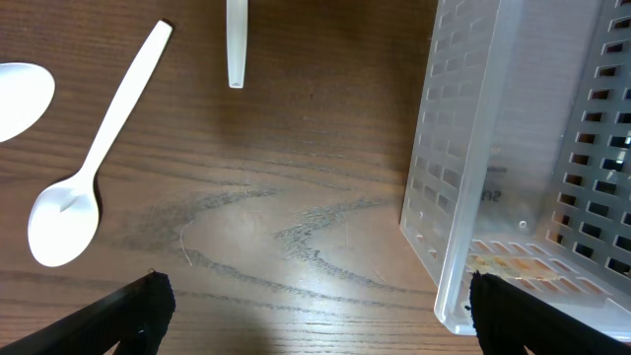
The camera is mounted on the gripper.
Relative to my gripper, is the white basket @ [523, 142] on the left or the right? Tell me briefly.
Looks like right.

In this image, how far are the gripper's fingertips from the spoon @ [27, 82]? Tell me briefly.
It's 200 millimetres.

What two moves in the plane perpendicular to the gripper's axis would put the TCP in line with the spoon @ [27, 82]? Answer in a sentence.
It's 161 millimetres to the left and 42 millimetres up in the gripper's frame.

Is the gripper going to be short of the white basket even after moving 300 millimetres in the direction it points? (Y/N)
N

